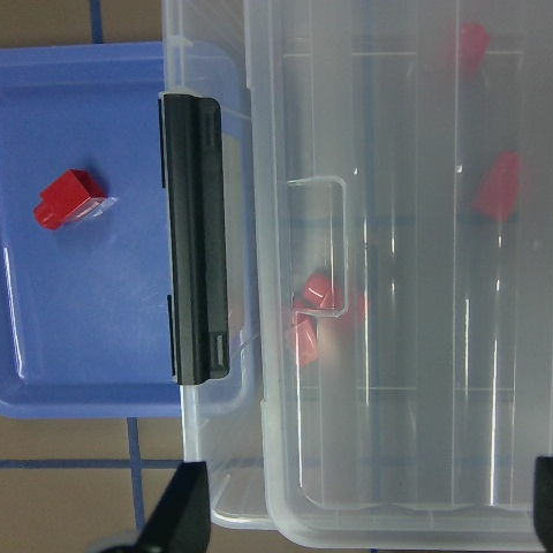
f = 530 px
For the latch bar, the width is 3.1 cm.
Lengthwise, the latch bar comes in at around 16.9 cm.
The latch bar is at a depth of 31.8 cm.
